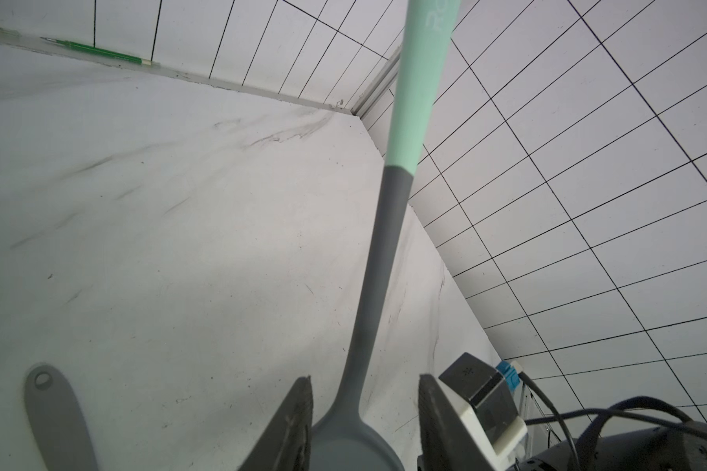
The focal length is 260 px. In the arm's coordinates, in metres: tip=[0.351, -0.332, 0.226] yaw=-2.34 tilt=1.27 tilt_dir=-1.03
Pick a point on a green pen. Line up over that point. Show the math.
Green pen: pixel (94, 51)
Spot straight below the gripper: (200, 437)
Offset right in the image ≈ -0.234 m
Offset up in the image ≈ 0.318 m
Image right, in the arm's axes = (cos(yaw), sin(yaw)) = (cos(-2.34), sin(-2.34)) = (-0.696, -0.718)
Image up, in the arm's axes = (-sin(yaw), cos(yaw)) = (0.718, -0.696)
Move = offset right × image right + offset up × image up = -0.234 × (-0.696, -0.718) + 0.318 × (0.718, -0.696) = (0.391, -0.053) m
New position = tip + move = (0.351, -0.332) + (0.391, -0.053) = (0.742, -0.385) m
Distance to move = √(0.391² + (-0.053)²) = 0.395 m
Lined up already (within 0.02 m)? 0.395 ≥ 0.02, so no
